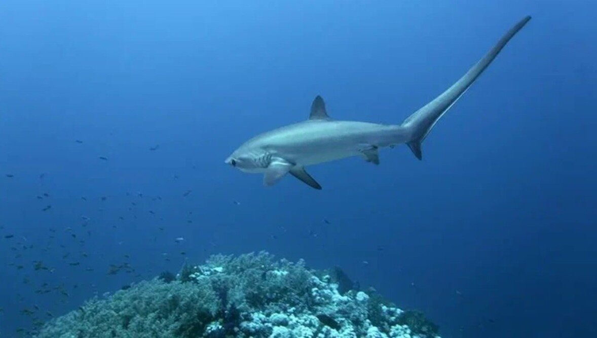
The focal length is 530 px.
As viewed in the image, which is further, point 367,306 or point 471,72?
point 367,306

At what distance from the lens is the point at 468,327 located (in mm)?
36781

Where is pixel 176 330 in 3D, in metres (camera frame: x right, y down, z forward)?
(-1.59, 2.10, 6.91)

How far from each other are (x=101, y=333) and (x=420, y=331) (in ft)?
20.4

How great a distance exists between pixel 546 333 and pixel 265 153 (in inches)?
1489

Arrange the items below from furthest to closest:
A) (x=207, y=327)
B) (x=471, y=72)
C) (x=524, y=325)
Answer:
(x=524, y=325), (x=207, y=327), (x=471, y=72)

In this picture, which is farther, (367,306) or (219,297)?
(367,306)

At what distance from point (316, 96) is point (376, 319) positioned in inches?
182

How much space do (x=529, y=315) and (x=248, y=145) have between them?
38397 millimetres

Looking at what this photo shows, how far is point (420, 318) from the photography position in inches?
432

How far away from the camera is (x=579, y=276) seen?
4275 cm

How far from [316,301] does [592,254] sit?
4355cm

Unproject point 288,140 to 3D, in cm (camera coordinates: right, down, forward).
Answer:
(-13, -35, 656)

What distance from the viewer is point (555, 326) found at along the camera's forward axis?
1518 inches

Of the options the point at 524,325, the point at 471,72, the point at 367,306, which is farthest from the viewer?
the point at 524,325

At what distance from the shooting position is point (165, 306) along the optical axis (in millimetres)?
7332

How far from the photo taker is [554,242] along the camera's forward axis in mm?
46531

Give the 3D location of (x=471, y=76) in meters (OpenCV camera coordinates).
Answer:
(1.97, -1.05, 6.05)

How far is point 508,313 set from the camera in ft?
130

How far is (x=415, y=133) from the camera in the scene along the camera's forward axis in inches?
262

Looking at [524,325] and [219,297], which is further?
[524,325]

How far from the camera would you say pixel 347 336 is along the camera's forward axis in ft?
26.7

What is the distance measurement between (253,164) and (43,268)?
9966 millimetres
